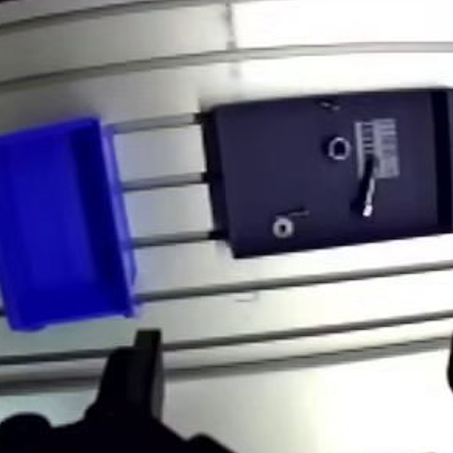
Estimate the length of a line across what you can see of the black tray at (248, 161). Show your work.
Real size ~ 13.0 cm
Edge pixels: (330, 95), (345, 245)
Apparent size = sqrt((345 - 330)**2 + (245 - 95)**2) = 151 px
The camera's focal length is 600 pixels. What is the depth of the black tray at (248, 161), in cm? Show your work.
Depth = focal length * real size / apparent size = 600 * 13.0 / 151 = 51.7 cm
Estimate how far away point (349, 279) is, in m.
0.531
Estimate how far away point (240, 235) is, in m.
0.500
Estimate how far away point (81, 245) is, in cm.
51.1
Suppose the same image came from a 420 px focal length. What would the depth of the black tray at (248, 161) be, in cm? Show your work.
Depth = focal length * real size / apparent size = 420 * 13.0 / 151 = 36.2 cm
